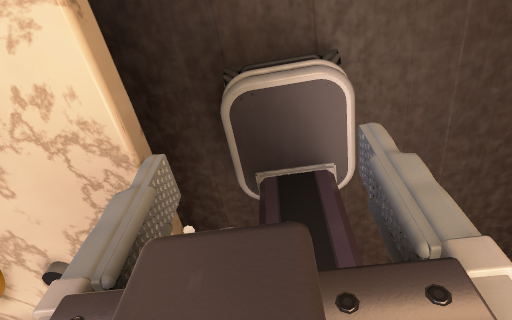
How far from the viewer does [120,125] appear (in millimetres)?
404

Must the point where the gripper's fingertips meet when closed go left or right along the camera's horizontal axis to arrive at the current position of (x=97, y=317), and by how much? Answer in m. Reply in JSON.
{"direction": "left", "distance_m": 0.040}

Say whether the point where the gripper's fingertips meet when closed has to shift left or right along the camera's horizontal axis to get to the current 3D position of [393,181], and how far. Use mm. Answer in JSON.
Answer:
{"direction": "right", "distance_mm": 44}

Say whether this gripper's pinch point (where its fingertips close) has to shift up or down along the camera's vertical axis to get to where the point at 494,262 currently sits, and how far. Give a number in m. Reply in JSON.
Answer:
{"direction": "down", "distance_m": 0.023}

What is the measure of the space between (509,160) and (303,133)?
3.163ft

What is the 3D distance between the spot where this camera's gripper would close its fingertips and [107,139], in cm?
32.2

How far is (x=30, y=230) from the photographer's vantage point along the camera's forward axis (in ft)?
1.654

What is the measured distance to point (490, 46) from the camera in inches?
41.01

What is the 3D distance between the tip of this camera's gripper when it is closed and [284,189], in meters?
0.804

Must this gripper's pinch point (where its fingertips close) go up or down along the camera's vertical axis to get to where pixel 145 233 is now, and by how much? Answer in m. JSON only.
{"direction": "down", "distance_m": 0.028}

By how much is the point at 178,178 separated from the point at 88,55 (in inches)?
40.80

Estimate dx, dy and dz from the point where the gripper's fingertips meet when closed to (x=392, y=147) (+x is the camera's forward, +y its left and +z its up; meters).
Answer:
(-0.034, -0.051, 0.006)

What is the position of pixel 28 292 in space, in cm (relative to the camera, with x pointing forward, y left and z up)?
(59.5, 43.7, -25.4)

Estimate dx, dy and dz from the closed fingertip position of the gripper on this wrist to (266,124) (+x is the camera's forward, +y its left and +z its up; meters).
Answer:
(0.782, -0.028, 0.109)

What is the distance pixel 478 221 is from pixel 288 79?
49.12 inches

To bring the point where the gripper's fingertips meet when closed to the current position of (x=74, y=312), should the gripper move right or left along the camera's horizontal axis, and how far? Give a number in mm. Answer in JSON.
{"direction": "left", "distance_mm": 46}

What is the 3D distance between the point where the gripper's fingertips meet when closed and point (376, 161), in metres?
0.058

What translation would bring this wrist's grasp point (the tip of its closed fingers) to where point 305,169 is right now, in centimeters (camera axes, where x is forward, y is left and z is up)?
(85.8, -15.9, -3.0)

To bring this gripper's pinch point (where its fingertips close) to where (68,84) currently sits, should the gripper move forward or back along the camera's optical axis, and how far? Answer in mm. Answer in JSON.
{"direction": "forward", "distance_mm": 211}

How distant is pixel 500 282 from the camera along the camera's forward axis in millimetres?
72
